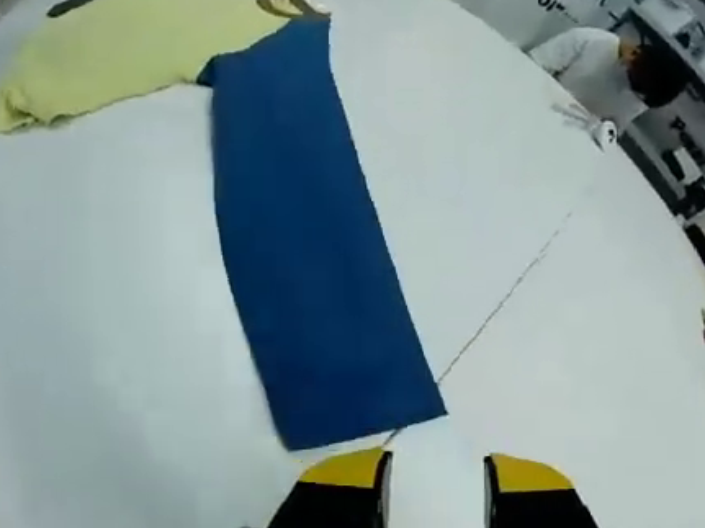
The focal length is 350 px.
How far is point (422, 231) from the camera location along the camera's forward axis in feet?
0.791

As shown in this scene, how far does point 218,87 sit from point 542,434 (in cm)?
35.5

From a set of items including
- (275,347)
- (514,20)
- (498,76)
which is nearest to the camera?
(275,347)

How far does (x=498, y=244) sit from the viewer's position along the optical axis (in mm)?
263

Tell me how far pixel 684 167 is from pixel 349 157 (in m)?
2.236

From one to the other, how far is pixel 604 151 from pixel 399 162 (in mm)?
559

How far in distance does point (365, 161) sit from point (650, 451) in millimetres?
379

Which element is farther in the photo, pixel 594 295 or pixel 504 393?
pixel 594 295

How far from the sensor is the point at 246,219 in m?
0.198

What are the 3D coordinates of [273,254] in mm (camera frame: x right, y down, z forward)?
(-45, -6, 192)

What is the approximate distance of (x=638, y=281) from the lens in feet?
1.092

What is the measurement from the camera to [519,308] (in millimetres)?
234

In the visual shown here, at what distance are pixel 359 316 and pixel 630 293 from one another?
0.346 metres

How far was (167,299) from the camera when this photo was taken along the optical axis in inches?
6.39

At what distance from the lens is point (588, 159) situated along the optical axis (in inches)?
18.46

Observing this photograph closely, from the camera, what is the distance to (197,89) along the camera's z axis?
0.248m

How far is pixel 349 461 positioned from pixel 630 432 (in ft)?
0.940

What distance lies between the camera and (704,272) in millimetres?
537

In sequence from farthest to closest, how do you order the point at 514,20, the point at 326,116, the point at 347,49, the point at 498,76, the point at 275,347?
the point at 514,20
the point at 498,76
the point at 347,49
the point at 326,116
the point at 275,347

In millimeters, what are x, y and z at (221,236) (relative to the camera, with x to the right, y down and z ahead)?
(-77, -17, 191)

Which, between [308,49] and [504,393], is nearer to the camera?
[504,393]

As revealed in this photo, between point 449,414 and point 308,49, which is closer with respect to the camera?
point 449,414

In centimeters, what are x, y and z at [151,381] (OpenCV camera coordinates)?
(-10.1, 5.2, 14.0)
